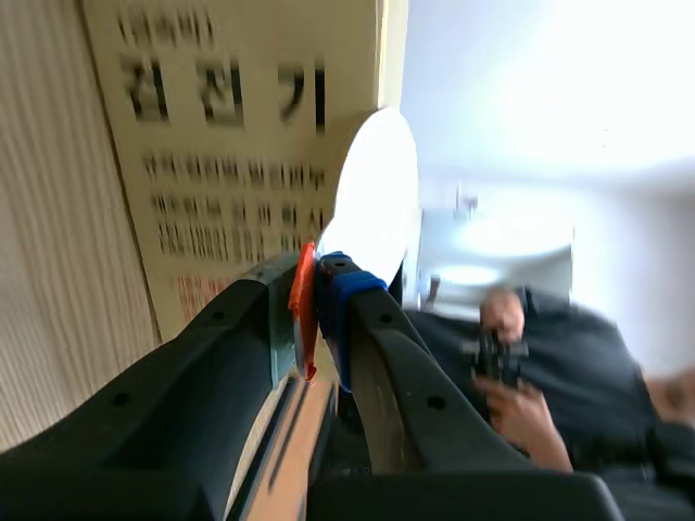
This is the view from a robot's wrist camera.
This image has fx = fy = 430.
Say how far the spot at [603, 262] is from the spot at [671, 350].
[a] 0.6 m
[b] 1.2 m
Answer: a
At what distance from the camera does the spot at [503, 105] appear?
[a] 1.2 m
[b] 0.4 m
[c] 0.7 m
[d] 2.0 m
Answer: d
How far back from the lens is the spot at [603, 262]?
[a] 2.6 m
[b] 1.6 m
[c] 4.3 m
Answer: a
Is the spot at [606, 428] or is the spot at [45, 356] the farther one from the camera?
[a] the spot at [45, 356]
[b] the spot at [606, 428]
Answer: b
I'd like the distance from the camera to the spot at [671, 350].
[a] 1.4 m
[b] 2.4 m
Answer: b
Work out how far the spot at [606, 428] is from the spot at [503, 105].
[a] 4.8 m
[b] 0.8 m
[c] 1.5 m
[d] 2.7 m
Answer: c
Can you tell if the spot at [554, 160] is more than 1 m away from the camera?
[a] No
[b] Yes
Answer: b
